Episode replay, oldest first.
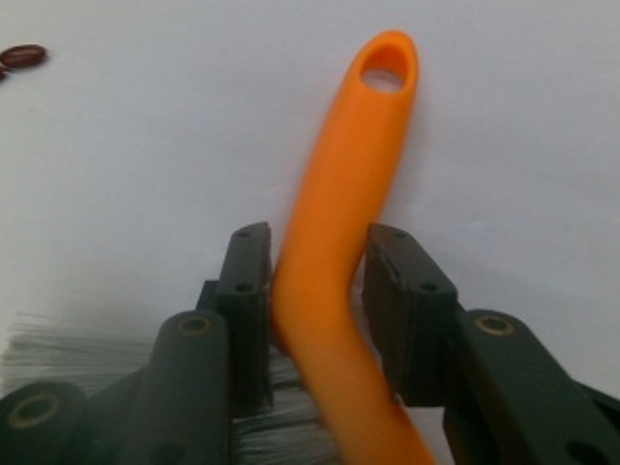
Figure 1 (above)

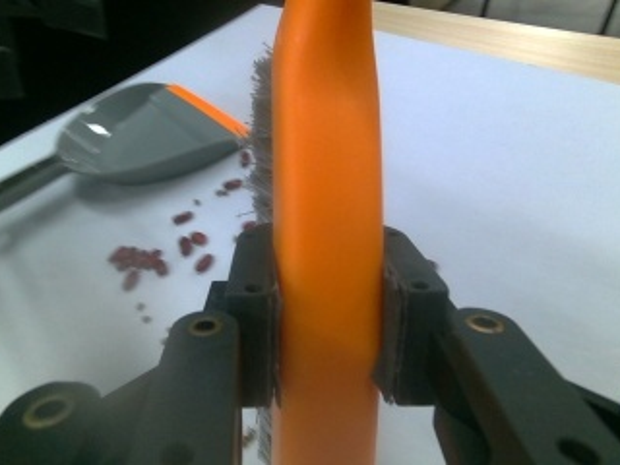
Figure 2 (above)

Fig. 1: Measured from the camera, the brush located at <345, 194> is 9.5 centimetres away.
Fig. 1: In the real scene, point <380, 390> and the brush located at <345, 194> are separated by 4.1 centimetres, point to point.
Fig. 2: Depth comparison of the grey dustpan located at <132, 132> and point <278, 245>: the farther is the grey dustpan located at <132, 132>.
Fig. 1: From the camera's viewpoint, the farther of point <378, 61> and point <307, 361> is point <378, 61>.
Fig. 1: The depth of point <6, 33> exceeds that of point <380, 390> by 6.8 centimetres.
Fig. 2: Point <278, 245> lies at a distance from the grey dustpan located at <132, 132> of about 39.7 centimetres.
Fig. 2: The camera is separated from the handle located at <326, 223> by 7.9 centimetres.
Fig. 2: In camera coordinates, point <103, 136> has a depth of 41.7 centimetres.
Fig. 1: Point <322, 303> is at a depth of 8.6 centimetres.
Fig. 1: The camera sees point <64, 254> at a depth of 11.2 centimetres.
